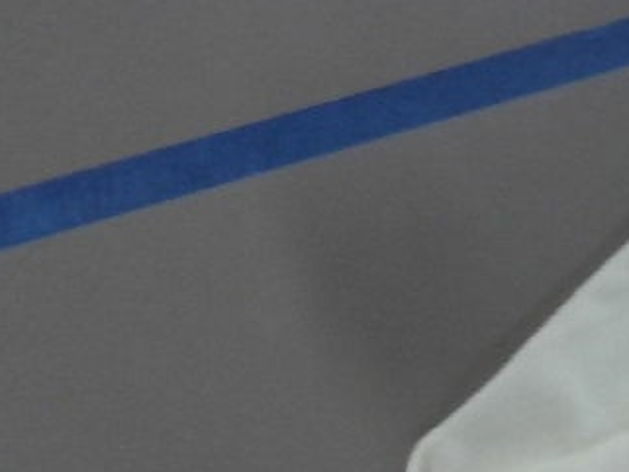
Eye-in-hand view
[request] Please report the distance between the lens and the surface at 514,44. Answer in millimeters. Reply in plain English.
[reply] About 182 mm from the camera.
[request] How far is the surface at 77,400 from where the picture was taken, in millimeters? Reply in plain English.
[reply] Maybe 174 mm.
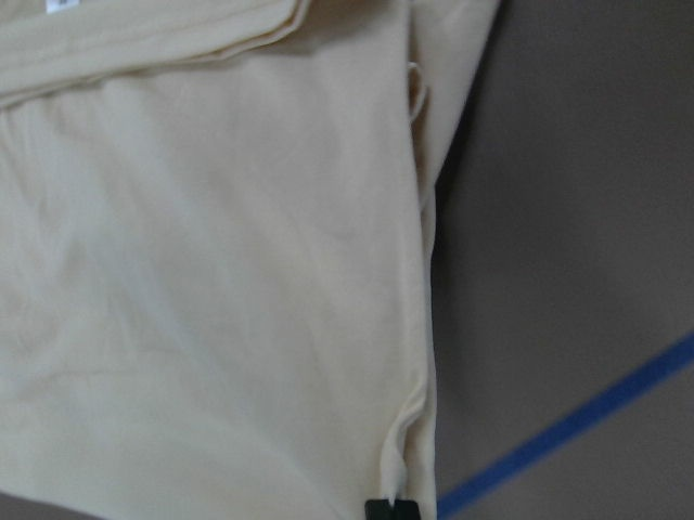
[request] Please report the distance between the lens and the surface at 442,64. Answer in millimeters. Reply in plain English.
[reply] About 208 mm from the camera.
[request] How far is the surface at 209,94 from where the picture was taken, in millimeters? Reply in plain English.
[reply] Maybe 238 mm.
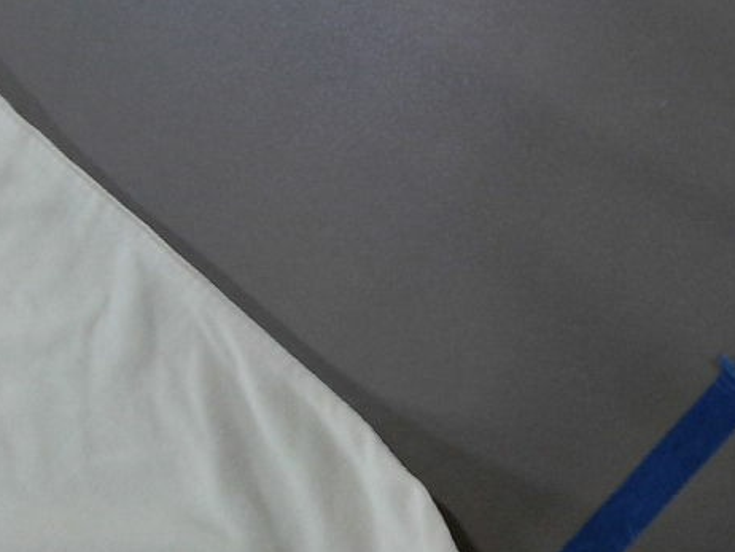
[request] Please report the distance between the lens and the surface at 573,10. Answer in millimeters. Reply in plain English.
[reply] About 188 mm from the camera.
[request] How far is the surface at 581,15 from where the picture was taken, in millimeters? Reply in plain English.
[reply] Maybe 187 mm.
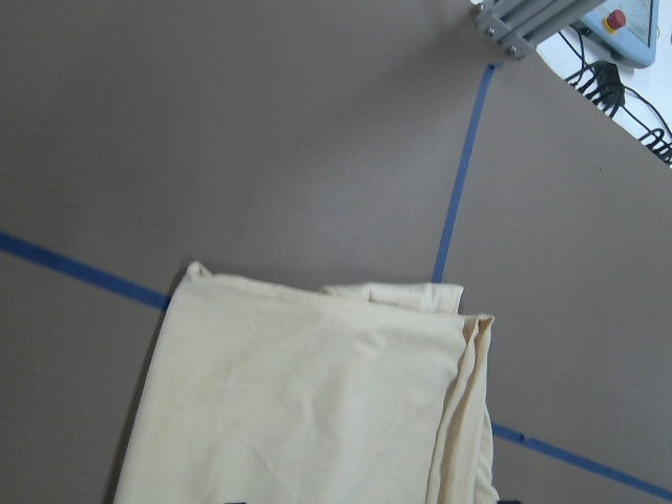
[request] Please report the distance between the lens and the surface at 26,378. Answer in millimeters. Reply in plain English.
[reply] About 265 mm from the camera.
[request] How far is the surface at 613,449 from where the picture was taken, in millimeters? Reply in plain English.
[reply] Maybe 485 mm.
